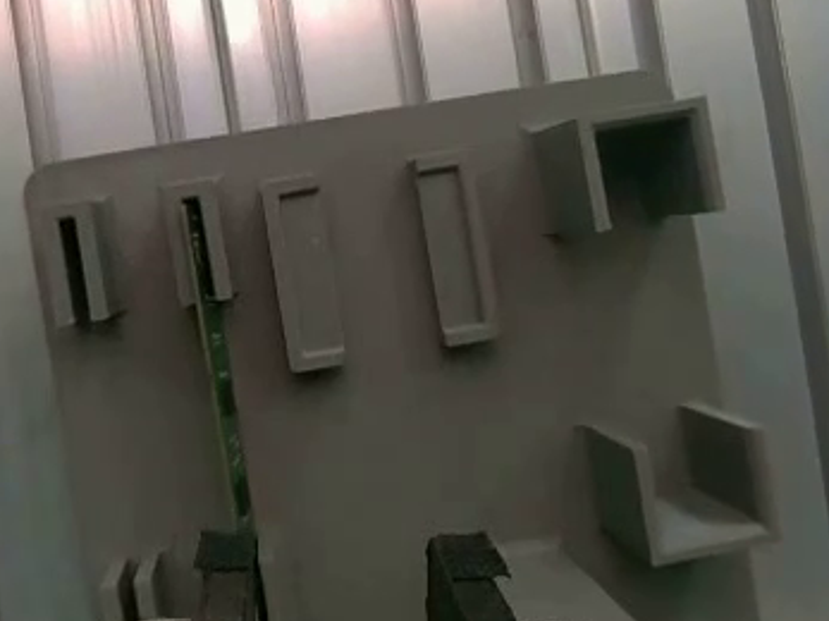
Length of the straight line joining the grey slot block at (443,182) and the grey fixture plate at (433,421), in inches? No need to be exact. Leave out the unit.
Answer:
3
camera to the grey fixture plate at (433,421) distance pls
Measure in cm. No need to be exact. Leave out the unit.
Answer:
29
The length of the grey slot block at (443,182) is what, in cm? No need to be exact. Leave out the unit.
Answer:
6
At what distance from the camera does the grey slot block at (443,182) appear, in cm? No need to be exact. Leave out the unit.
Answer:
29
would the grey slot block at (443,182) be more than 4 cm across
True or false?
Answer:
False
